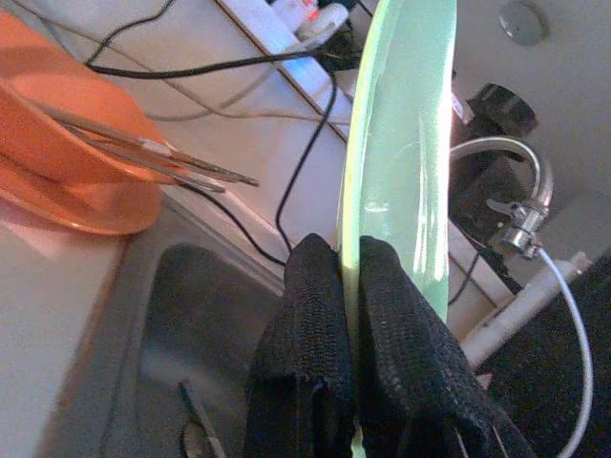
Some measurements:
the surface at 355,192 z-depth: 8.0 centimeters
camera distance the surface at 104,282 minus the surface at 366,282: 17.8 centimeters
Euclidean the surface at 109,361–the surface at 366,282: 18.4 centimeters
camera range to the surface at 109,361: 20.5 centimeters
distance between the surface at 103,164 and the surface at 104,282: 7.7 centimeters
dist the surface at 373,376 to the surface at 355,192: 3.6 centimeters
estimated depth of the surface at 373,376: 6.3 centimeters
